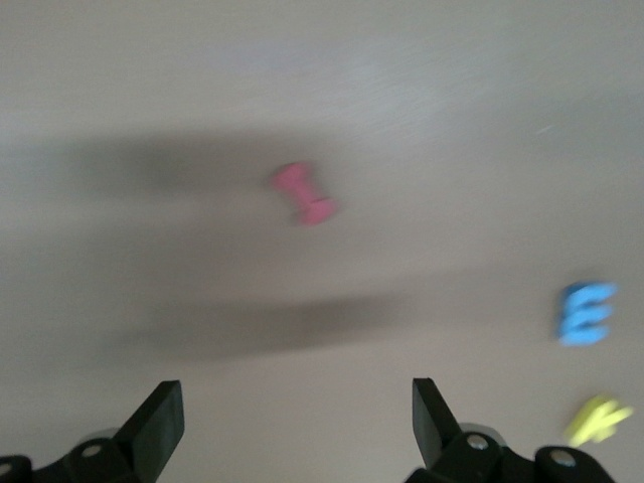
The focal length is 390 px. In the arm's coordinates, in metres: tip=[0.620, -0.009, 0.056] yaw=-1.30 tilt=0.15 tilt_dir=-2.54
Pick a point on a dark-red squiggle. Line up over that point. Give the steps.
Dark-red squiggle: pixel (303, 192)
Spot straight below the gripper: (298, 319)
Offset right in the image: about 0.005 m
Offset up in the image: about 0.072 m
Image right, in the arm's axes = (cos(yaw), sin(yaw)) = (cos(-1.30), sin(-1.30)) = (0.267, -0.964)
Image up, in the arm's axes = (-sin(yaw), cos(yaw)) = (0.964, 0.267)
Move = offset right * image right + offset up * image up = 0.005 * (0.267, -0.964) + 0.072 * (0.964, 0.267) = (0.071, 0.014) m
New position = tip + move = (0.620, -0.009) + (0.071, 0.014) = (0.691, 0.005) m
Distance to move = sqrt(0.071^2 + 0.014^2) = 0.072 m
Lined up before moving (within 0.02 m)? 0.072 >= 0.02, so no
